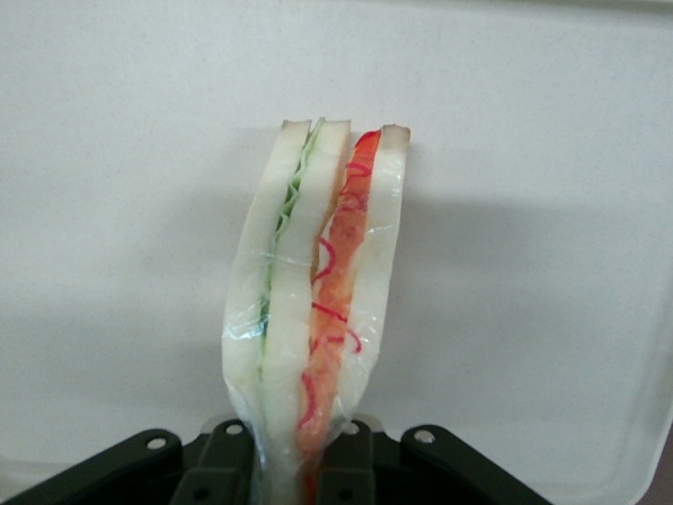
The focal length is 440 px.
Pixel (78, 221) has a depth from the camera of 200 mm.
Straight-line distance, pixel (78, 221) to pixel (206, 369): 94 mm.
Between pixel (206, 369) and pixel (315, 29), the one that comes first in depth is pixel (315, 29).
The camera's distance to pixel (442, 104) comes out to 190 mm.
The Euclidean distance from pixel (189, 42) to pixel (182, 79) measures 15 mm.
A string stretched from pixel (442, 104) to pixel (302, 71) would measure 62 mm.
